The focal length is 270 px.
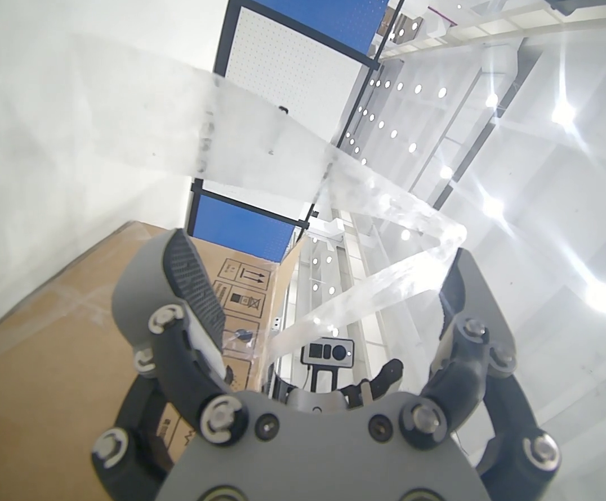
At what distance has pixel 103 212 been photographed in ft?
0.75

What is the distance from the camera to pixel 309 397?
25.7 cm

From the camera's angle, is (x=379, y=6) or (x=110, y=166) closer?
(x=110, y=166)

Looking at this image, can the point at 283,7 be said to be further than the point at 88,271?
Yes

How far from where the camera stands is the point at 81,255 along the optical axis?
232 mm

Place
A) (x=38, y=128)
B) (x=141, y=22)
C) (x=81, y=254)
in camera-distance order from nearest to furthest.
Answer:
(x=38, y=128), (x=141, y=22), (x=81, y=254)

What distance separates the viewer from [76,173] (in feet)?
0.59

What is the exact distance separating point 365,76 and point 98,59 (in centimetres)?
218.8

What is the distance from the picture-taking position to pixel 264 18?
5.702 ft

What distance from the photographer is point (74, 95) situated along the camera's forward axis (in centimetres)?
15.3

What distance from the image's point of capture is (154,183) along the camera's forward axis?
299 millimetres

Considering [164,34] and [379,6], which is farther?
[379,6]

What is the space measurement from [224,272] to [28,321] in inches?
5.56

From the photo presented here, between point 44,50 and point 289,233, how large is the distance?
2541 mm

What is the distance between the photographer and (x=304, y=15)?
1.72 metres

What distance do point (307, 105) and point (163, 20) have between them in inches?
81.42

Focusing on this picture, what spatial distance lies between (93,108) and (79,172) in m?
0.04

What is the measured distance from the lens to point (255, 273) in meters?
0.29

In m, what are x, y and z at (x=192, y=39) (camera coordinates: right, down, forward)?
(-0.111, -0.208, 0.255)

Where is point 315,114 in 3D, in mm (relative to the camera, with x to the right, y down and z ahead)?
(99, -1072, 2068)

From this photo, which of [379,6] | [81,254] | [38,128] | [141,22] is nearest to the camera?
[38,128]

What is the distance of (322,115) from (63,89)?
2178 millimetres

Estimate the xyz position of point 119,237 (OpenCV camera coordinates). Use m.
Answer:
(-0.176, -0.013, 0.265)
